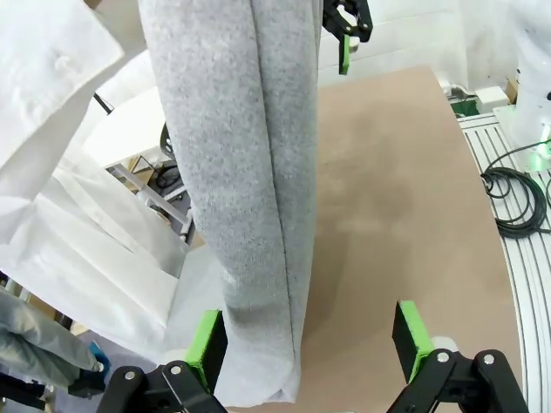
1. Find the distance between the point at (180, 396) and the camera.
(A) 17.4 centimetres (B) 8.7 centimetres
B
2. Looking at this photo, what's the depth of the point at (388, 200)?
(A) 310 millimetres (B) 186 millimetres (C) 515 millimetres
C
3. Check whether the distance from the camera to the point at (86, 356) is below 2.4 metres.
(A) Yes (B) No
A
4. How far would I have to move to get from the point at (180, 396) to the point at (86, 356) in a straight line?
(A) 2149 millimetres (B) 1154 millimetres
A
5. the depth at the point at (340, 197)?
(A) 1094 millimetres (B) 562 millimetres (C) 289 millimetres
B
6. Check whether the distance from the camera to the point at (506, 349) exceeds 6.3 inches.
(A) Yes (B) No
A
